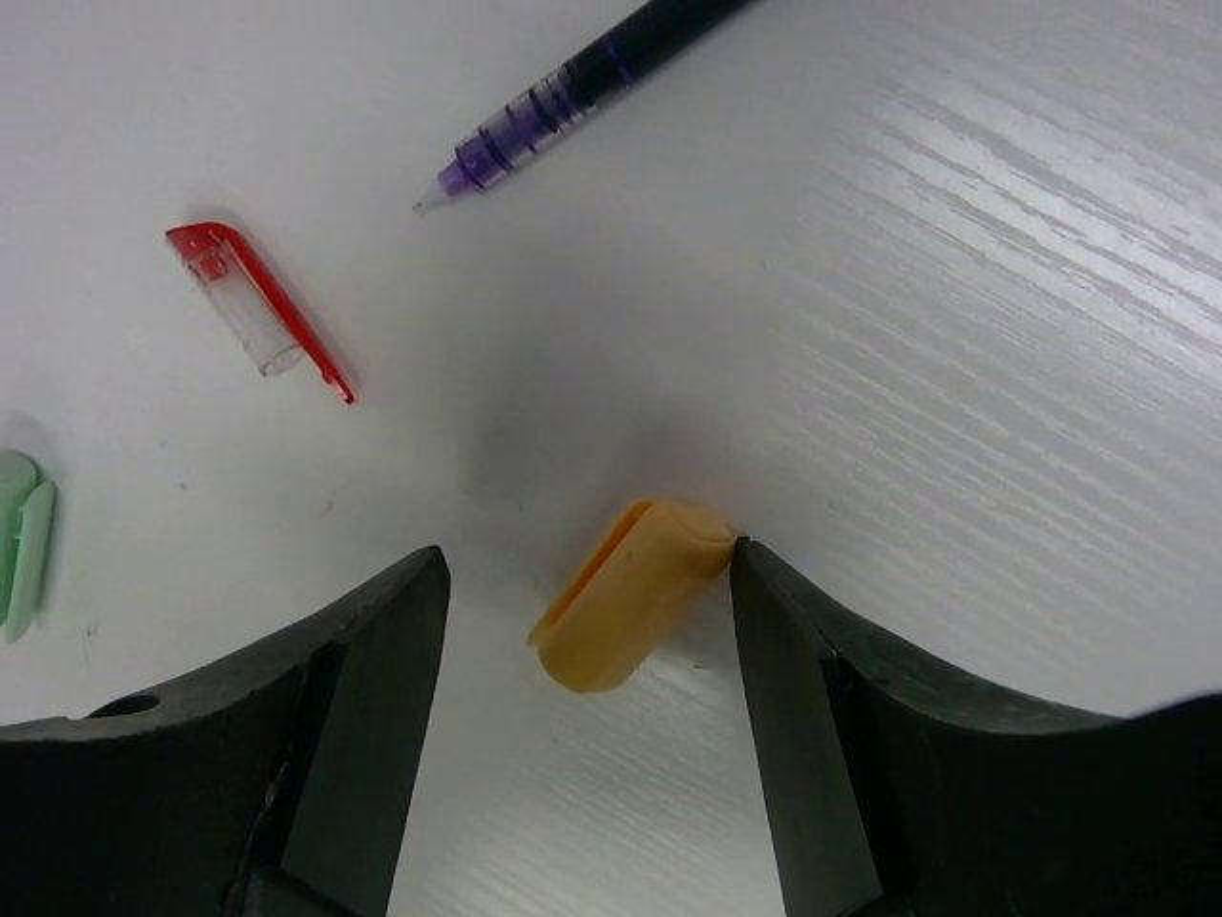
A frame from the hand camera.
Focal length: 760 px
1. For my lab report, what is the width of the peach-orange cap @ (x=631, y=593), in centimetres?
That'd be about 2 centimeters.
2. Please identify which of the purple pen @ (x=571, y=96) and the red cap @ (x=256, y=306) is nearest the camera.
The closer one is the purple pen.
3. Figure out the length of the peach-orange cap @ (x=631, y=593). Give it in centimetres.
About 5 centimeters, I think.
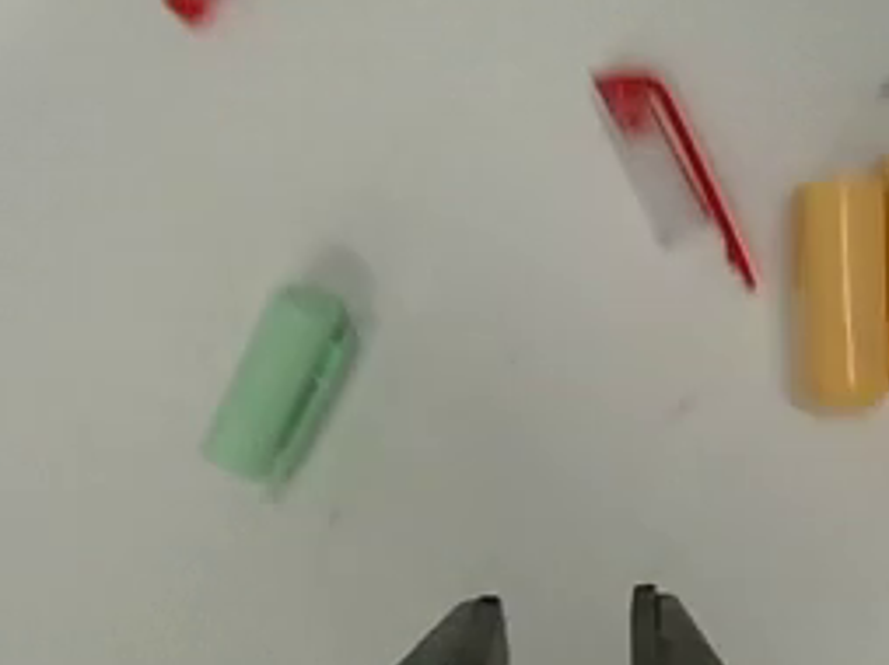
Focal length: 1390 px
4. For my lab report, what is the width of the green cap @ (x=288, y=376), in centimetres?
That'd be about 2 centimeters.
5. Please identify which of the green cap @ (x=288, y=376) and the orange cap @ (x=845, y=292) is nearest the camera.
The closer one is the orange cap.
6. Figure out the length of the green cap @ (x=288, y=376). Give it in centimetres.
About 4 centimeters, I think.
